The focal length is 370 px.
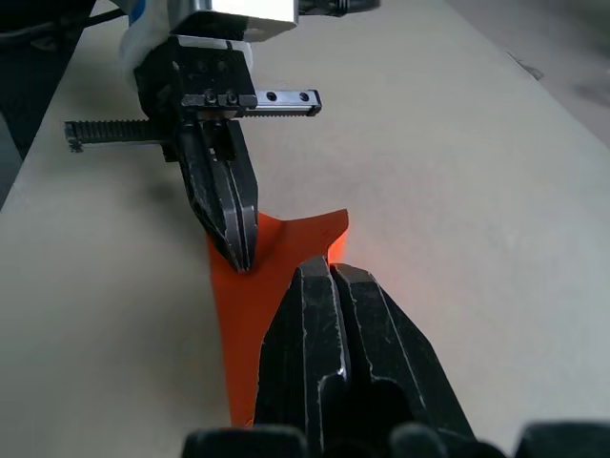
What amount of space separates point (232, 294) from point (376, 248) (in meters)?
0.078

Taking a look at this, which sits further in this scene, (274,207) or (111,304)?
(274,207)

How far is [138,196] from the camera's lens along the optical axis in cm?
20.3

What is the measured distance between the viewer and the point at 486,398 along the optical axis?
155 millimetres

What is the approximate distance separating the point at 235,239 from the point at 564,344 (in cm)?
16.3

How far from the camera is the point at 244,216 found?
169 mm

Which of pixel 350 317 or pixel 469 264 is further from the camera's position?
pixel 469 264

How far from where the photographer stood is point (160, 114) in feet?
0.605

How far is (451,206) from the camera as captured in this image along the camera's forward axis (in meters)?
0.224

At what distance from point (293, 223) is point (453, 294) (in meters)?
0.087

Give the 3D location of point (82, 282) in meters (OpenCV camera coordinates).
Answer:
(-0.101, 0.026, 0.167)

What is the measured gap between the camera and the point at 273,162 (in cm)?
22.9

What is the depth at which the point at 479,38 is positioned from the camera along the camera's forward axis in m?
0.407

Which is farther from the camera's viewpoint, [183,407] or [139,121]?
[139,121]

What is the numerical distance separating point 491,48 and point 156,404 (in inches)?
17.48

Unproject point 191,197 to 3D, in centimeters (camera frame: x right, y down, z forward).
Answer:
(-5.1, -1.3, 16.7)

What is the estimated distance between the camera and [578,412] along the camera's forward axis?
0.509ft

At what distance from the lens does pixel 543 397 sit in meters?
0.158

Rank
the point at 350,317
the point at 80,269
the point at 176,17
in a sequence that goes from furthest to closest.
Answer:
the point at 80,269 → the point at 176,17 → the point at 350,317

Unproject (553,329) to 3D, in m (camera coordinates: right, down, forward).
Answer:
(0.121, 0.050, 0.180)

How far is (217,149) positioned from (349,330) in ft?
0.435

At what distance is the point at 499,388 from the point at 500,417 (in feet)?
0.038

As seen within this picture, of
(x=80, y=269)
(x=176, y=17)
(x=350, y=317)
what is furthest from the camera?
(x=80, y=269)
